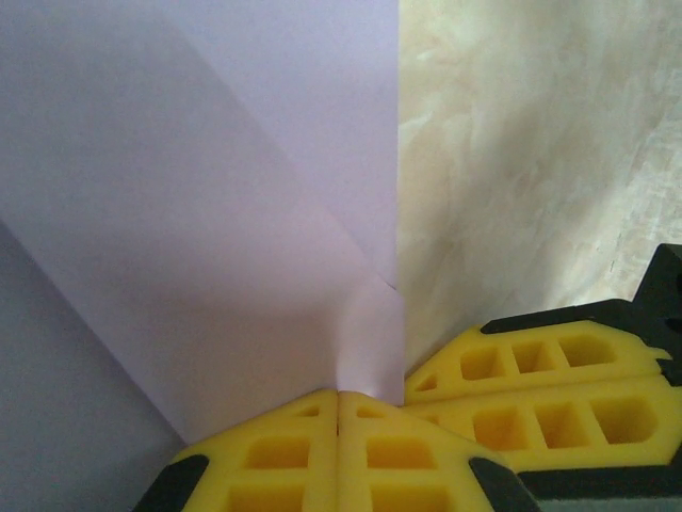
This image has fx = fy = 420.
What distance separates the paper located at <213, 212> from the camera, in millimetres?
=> Roughly 64 millimetres.
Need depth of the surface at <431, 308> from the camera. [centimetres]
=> Roughly 11.3 centimetres.
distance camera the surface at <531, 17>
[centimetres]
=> Roughly 11.2 centimetres.
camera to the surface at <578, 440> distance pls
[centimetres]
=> Roughly 8.4 centimetres.
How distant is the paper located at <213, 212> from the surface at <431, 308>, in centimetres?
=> Roughly 6.9 centimetres.
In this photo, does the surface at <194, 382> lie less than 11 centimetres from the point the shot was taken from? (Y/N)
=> Y.
